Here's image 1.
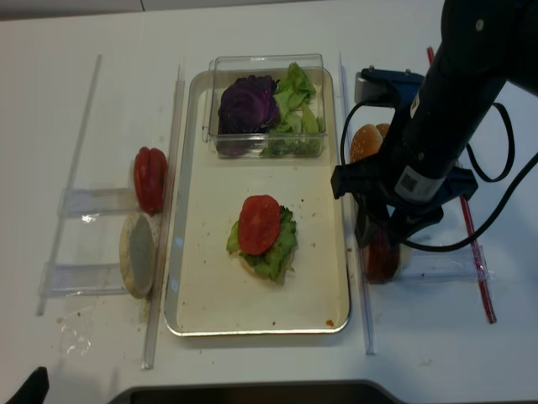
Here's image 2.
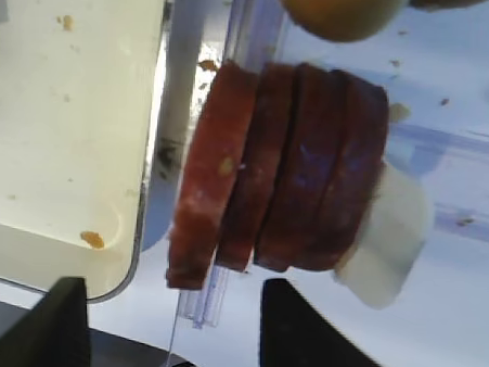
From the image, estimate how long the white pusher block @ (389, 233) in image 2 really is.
About 37 millimetres, I think.
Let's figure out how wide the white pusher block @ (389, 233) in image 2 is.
About 16 millimetres across.
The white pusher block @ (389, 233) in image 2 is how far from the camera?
138 millimetres or so.
